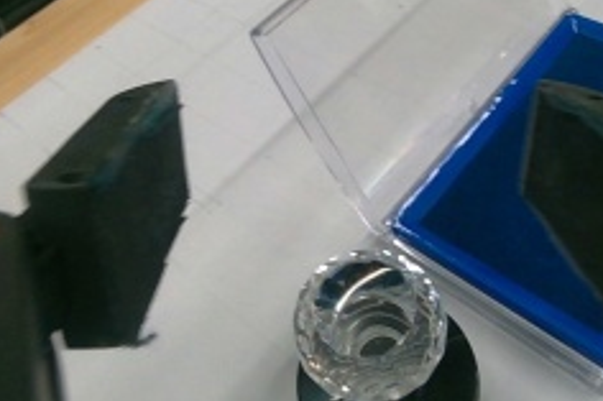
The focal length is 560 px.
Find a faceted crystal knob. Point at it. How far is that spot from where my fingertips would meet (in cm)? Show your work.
Where the fingertips would meet: at (352, 132), depth ≈ 10.8 cm
Faceted crystal knob: at (369, 320), depth ≈ 12.5 cm
Ahead = object depth - fingertip depth = 12.5 - 10.8 = 1.7 cm
Right of the fingertips ≈ 0.5 cm
Down from the fingertips ≈ 4.2 cm
Distance = √(ahead² + right² + down²) = √(1.7² + 0.5² + 4.2²) = 4.6 cm
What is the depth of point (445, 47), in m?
0.212
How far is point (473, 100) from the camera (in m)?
0.230
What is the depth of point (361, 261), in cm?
12.9
